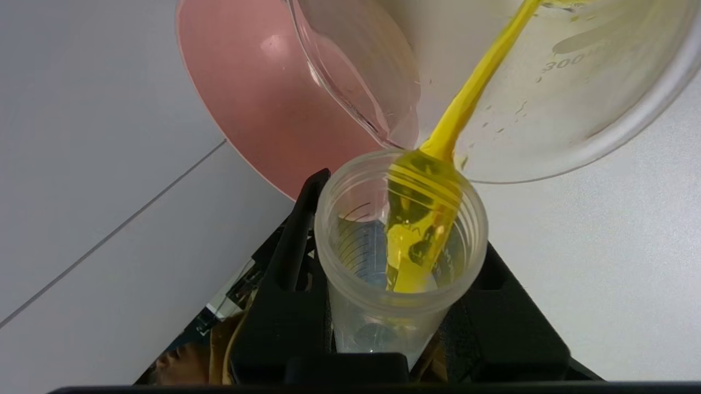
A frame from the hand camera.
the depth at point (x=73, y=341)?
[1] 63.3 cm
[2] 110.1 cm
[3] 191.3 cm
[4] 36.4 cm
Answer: 4
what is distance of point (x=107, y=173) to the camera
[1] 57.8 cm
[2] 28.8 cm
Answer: 2
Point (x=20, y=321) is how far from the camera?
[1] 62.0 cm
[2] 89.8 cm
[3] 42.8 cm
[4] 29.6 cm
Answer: 4
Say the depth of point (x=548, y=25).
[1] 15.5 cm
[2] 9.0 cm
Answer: 1
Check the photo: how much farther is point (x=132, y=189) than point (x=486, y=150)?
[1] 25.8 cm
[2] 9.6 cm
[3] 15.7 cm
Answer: 2
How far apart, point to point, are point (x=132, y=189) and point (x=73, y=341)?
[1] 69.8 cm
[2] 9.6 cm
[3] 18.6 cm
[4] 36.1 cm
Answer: 3
